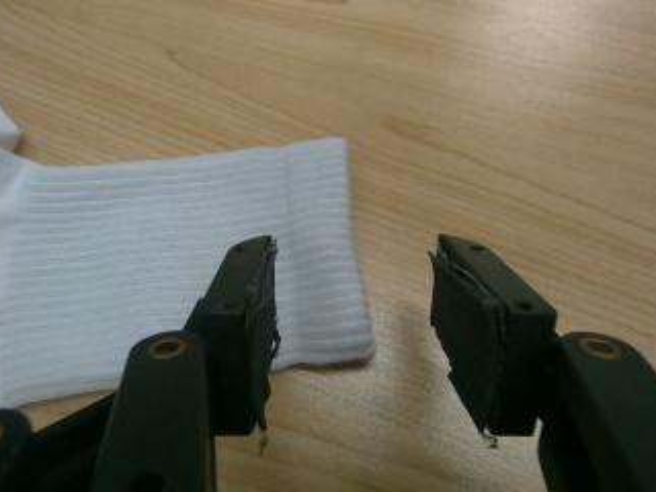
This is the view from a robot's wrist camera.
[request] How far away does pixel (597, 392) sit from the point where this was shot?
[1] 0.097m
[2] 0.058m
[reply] [2]
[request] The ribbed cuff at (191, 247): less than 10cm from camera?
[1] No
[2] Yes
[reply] [1]
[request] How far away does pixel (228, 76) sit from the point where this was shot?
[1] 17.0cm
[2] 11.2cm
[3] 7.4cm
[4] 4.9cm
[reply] [1]
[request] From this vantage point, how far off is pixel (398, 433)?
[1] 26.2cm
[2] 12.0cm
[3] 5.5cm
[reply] [2]
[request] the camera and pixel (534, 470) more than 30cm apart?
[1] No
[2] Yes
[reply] [1]
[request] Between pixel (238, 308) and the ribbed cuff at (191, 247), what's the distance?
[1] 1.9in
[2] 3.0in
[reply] [2]
